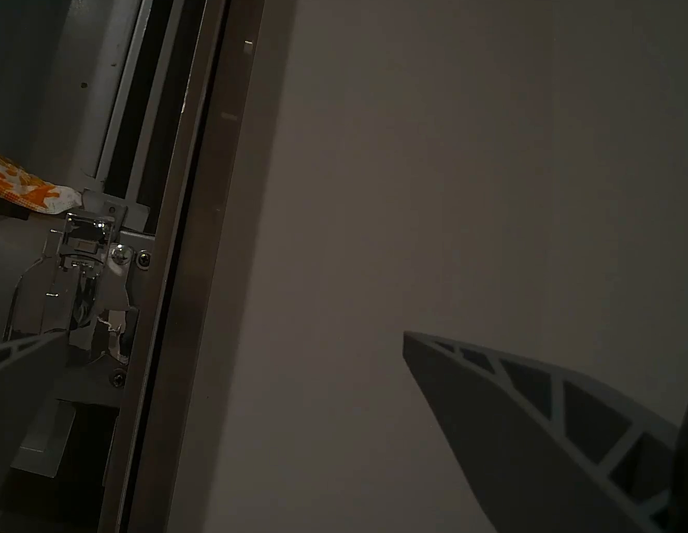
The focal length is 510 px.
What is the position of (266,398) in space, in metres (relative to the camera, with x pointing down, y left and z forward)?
(0.089, 0.049, 0.340)

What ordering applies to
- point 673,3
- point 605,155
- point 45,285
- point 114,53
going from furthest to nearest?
1. point 605,155
2. point 673,3
3. point 114,53
4. point 45,285

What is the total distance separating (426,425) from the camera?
37.2 centimetres

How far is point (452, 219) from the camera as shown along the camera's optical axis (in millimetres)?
386

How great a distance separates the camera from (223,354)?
1.093 ft

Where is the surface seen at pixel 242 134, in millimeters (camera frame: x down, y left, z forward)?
(-92, 68, 344)

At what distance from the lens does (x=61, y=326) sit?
253 millimetres

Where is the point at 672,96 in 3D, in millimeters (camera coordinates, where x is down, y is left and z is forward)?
(-113, -233, 347)

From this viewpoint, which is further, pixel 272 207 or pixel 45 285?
pixel 272 207

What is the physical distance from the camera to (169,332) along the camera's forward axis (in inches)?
11.86

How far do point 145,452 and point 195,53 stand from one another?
0.25 metres

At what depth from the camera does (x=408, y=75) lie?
0.38 meters

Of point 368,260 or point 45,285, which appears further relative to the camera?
point 368,260

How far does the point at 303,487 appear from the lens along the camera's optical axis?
0.34 m

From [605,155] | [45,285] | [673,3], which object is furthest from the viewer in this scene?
[605,155]

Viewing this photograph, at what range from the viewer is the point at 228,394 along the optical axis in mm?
333

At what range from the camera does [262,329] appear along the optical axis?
0.34 m

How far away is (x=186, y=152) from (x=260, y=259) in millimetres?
97

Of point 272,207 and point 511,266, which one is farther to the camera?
point 511,266

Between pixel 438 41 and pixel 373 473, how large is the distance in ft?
1.06

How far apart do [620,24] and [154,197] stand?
380 mm

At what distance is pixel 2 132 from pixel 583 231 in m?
0.43

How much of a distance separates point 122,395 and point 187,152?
0.14 metres
